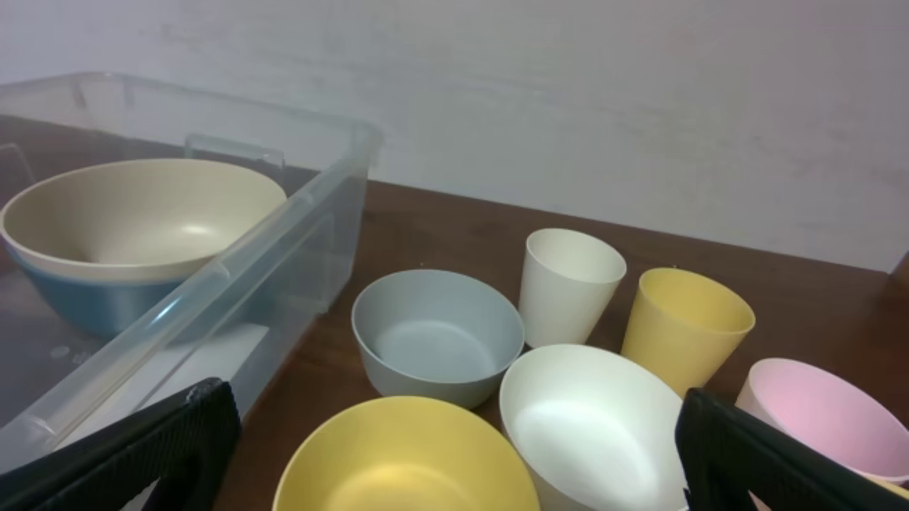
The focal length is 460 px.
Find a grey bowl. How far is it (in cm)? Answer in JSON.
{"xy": [436, 324], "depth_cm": 38.0}
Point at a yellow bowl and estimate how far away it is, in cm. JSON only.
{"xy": [405, 454], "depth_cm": 26.2}
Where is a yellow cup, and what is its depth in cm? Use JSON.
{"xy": [676, 349], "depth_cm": 30.3}
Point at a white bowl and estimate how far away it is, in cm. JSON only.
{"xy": [588, 406], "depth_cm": 31.9}
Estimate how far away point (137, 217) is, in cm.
36.5
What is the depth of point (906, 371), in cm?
42.8
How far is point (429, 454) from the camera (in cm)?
26.2
